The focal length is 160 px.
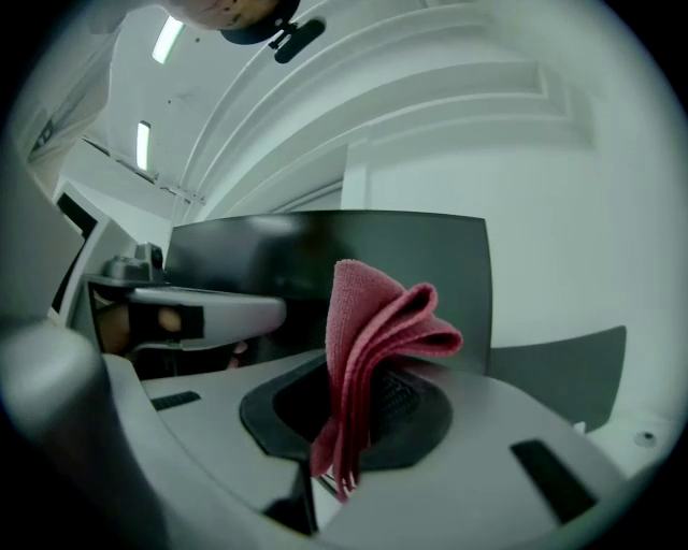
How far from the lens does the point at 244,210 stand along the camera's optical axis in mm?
1241

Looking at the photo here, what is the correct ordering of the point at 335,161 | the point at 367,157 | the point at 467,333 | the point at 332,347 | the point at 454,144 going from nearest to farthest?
the point at 332,347 → the point at 467,333 → the point at 454,144 → the point at 367,157 → the point at 335,161

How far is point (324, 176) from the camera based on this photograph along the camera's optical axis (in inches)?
33.41

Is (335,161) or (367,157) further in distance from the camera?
(335,161)

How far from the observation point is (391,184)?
482 millimetres

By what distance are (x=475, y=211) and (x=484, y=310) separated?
0.963 ft

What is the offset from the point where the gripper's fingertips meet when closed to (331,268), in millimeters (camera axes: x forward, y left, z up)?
(94, 14, 57)

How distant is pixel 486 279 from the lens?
0.614ft

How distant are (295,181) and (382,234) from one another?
934 mm

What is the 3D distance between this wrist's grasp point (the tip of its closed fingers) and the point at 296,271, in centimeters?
12.6

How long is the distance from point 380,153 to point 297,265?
23.29 inches

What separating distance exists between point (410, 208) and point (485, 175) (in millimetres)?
243

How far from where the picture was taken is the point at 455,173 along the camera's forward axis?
0.379 m

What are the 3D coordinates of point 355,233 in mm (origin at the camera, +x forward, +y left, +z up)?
(206, -9, 48)

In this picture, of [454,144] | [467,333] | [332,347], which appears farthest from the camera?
[454,144]

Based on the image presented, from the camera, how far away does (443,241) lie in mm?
196

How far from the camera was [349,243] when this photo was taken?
0.204 meters

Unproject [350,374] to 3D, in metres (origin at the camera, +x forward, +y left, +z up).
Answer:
(0.077, -0.001, -0.055)

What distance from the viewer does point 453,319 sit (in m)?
0.180

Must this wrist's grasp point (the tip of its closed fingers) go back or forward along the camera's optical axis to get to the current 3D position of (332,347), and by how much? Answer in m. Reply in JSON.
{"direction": "back", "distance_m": 0.024}

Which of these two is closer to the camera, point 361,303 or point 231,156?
point 361,303

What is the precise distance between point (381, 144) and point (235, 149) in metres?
1.044

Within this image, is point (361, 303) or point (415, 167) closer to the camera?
point (361, 303)

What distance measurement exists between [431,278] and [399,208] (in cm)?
32.8

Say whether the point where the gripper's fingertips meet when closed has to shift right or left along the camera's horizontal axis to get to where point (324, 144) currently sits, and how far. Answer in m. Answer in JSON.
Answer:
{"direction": "left", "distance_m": 0.123}

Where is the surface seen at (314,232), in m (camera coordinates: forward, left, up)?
(0.211, 0.045, 0.051)

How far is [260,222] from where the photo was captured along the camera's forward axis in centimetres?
22.4
